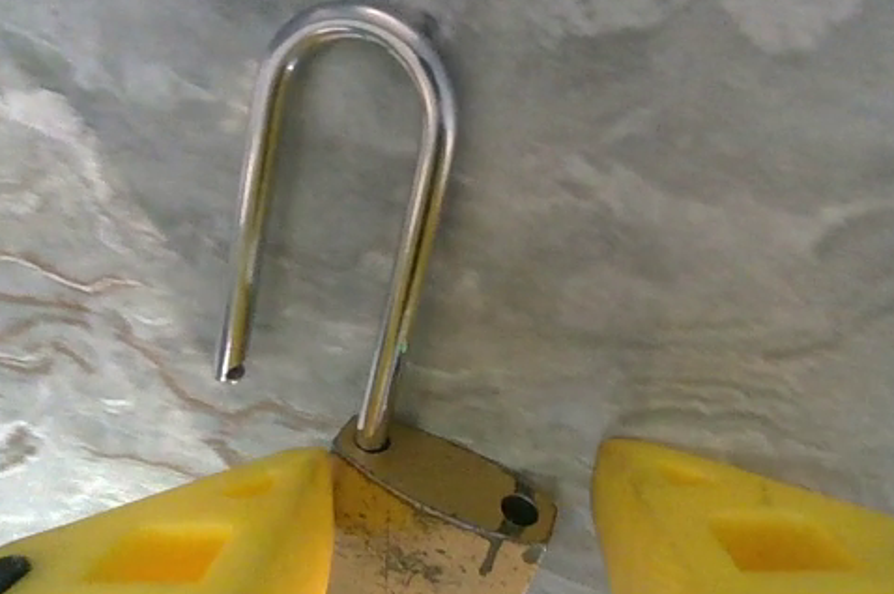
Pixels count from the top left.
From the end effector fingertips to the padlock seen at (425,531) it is 0.8 centimeters.
